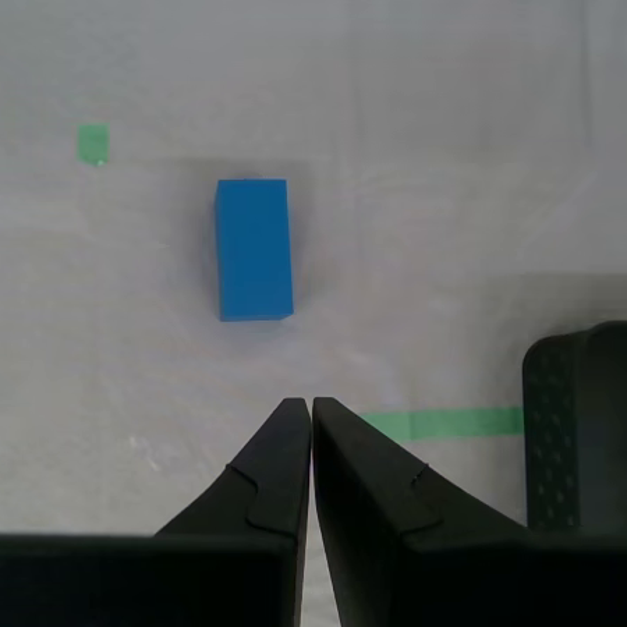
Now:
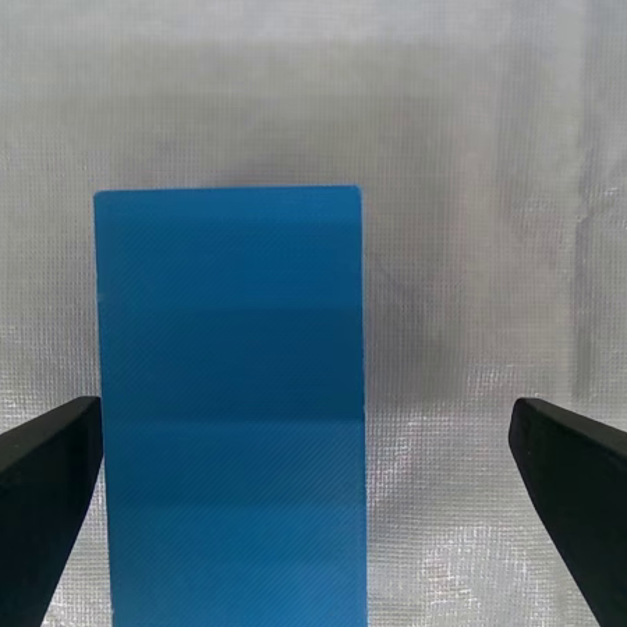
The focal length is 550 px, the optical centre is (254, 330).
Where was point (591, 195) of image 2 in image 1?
[357, 191]
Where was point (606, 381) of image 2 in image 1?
[367, 250]
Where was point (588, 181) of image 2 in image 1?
[356, 186]
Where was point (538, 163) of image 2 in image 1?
[340, 180]
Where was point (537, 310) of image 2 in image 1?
[343, 227]
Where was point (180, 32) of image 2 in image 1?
[224, 138]
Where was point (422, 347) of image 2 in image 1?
[306, 239]
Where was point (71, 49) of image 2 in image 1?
[188, 142]
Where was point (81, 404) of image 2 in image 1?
on the gripper
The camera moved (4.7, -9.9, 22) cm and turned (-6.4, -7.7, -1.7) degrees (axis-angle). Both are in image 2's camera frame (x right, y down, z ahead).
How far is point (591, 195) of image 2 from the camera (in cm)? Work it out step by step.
Match in image 1: (357, 191)
Lens distortion: small
Without the rotation = (357, 191) rotated by (6.4, 7.7, 1.7) degrees = (447, 121)
Parallax in x = 447 - 591 = -144 px
Pixels from centre = 447 - 254 = 193 px
Depth = (focal length × move right - pixels from centre × move ahead) / parallax = (550 × 4.7 - 193 × 22) / (-144) = (2585 - 4246) / (-144) = -1661 / (-144) = 11.5 cm
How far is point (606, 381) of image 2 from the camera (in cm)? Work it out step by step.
Match in image 1: (367, 250)
Lens distortion: small
Without the rotation = (367, 250) rotated by (6.4, 7.7, 1.7) degrees = (454, 186)
Parallax in y = 186 - 381 = -195 px
Pixels from centre = 186 - 330 = -144 px
Depth = (focal length × move down - pixels from centre × move ahead) / parallax = (550 × (-9.9) - (-144) × 22) / (-195) = (-5445 - (-3168)) / (-195) = -2277 / (-195) = 11.7 cm
